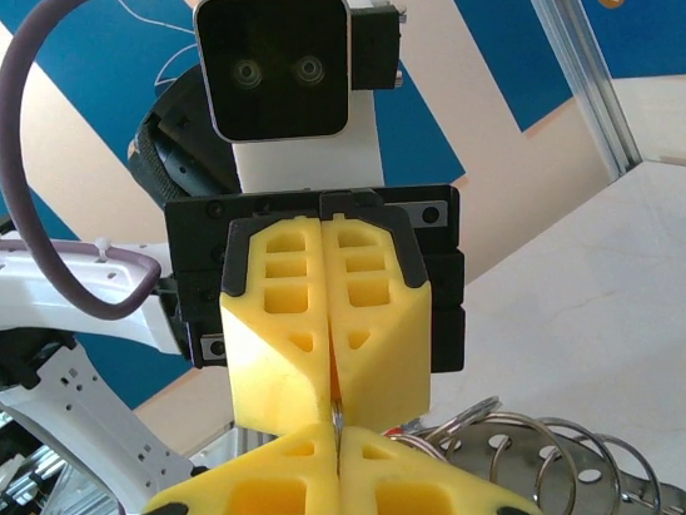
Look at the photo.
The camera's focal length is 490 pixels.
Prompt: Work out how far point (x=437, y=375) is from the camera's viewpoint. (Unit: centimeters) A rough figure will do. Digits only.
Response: 64

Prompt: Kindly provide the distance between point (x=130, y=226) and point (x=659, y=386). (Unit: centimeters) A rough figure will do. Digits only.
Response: 69

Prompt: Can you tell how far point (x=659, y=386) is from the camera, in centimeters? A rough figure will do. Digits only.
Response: 45

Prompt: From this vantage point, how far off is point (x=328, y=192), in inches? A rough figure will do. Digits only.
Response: 7

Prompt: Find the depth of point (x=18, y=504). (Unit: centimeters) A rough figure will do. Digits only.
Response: 115

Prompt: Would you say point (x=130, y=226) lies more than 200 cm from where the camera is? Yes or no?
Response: no

